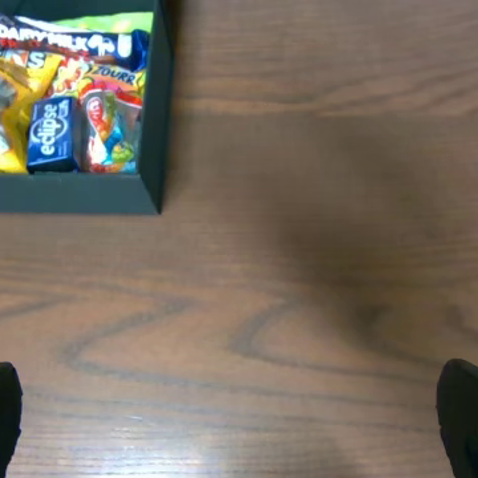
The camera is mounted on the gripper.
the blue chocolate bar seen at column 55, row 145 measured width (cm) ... 4.0
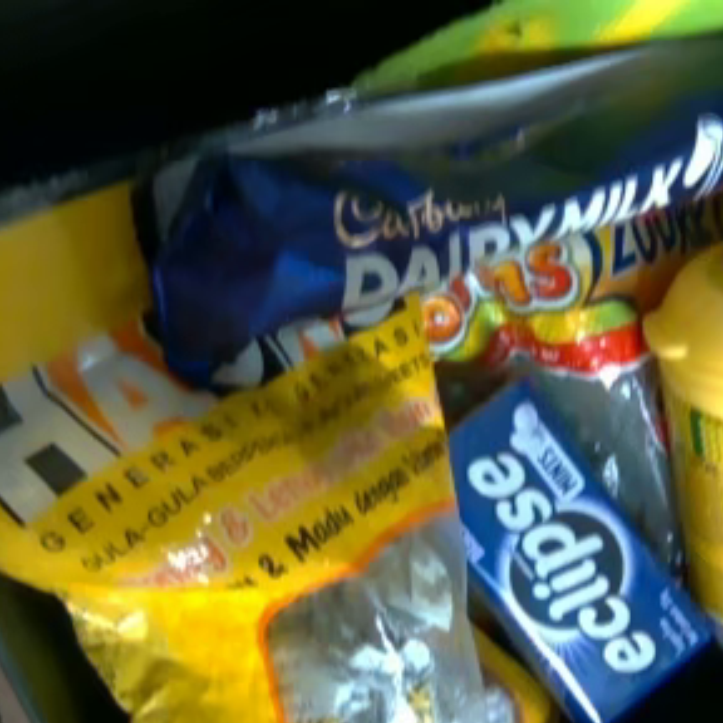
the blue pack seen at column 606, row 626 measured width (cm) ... 3.5
